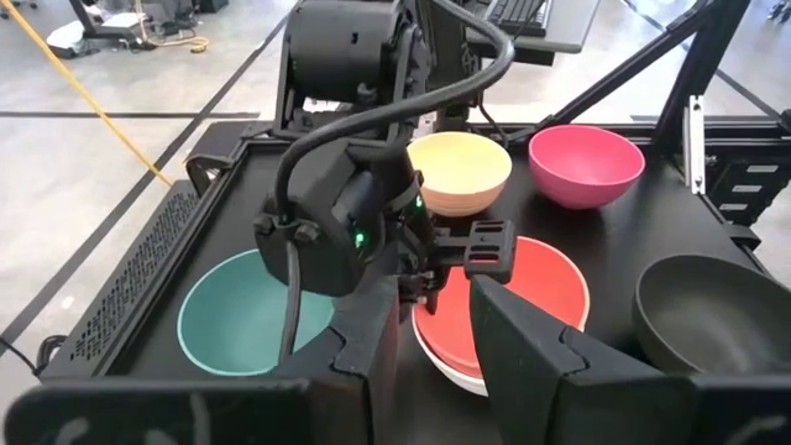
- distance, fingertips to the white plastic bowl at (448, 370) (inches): 9.9
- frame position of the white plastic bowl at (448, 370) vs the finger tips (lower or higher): lower
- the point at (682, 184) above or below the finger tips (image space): above
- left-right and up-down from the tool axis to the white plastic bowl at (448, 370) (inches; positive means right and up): 1.2, -6.8
